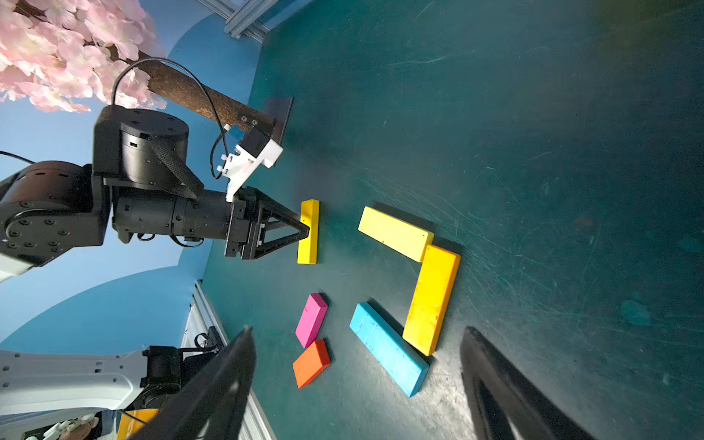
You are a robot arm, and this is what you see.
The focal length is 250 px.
Of the spot at pixel x=608, y=367 and the spot at pixel x=491, y=201, the one sitting further away is the spot at pixel x=491, y=201.
When the spot at pixel x=103, y=207 and the spot at pixel x=230, y=318 are compared by distance to the camera, the closer is the spot at pixel x=103, y=207.
From the camera, the spot at pixel x=256, y=86 is more distant than the spot at pixel x=488, y=193 by 46.4 cm.
As the crow flies, the spot at pixel x=230, y=318 to the spot at pixel x=256, y=86 is 56.0 cm.
As far as I can tell, the spot at pixel x=263, y=424 is 38.9 cm from the camera.
From the spot at pixel x=491, y=201 to the spot at pixel x=608, y=367 it is 12.2 cm.
